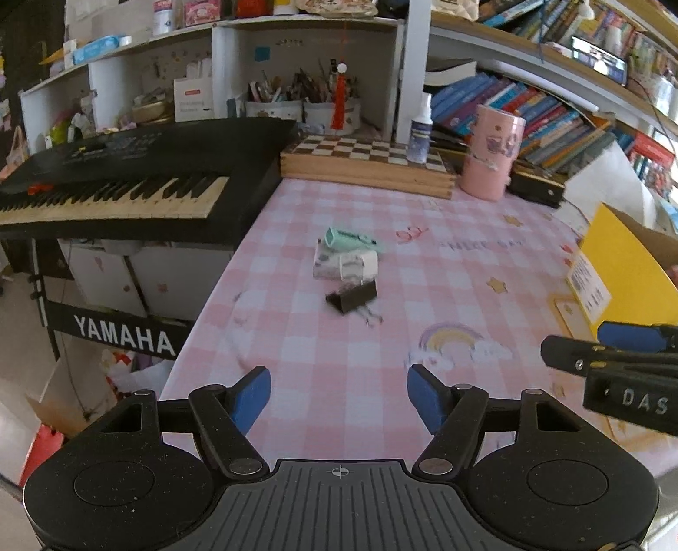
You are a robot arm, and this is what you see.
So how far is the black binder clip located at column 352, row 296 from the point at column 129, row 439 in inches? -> roughly 9.1 inches
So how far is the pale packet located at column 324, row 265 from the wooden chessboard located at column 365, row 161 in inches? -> roughly 9.6 inches
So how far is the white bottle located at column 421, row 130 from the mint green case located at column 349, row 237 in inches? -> roughly 10.0 inches
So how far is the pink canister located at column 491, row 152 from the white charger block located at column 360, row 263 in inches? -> roughly 13.6 inches
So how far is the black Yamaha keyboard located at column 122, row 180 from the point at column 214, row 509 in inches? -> roughly 23.8 inches
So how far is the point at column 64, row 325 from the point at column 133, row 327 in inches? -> roughly 12.9 inches
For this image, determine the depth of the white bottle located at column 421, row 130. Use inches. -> roughly 17.9 inches
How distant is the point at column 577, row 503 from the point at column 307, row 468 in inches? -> roughly 2.2 inches
